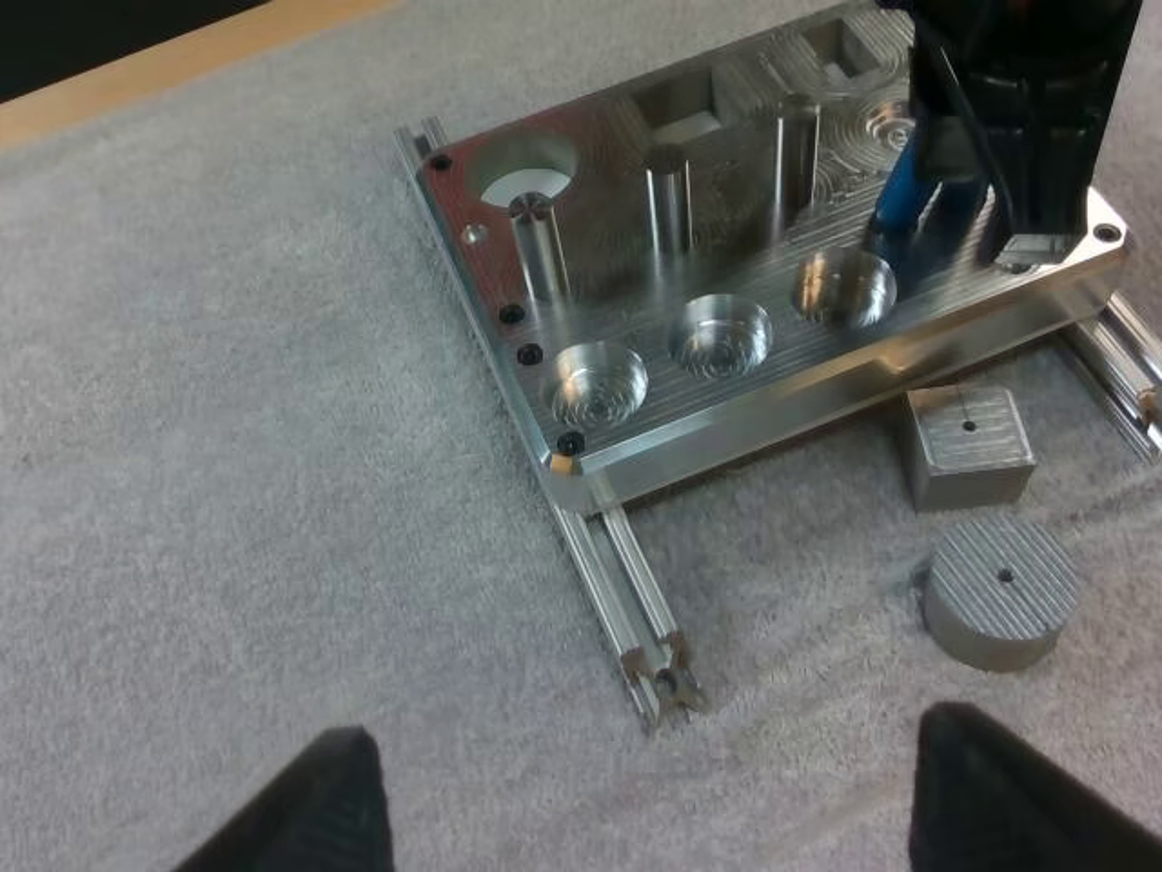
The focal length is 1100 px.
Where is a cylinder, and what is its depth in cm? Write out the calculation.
Location: (531, 213)
Edges: (518, 252), (560, 243)
Size in pixels = √((560 − 518)² + (252 − 243)²) = 43 px
Physical size ≈ 1.6 cm
Distance = focal length × physical size / size in pixels = 1100 × 1.6 / 43 = 40.9 cm
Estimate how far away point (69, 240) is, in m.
0.567
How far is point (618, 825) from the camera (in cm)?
38.4
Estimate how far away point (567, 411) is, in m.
0.414
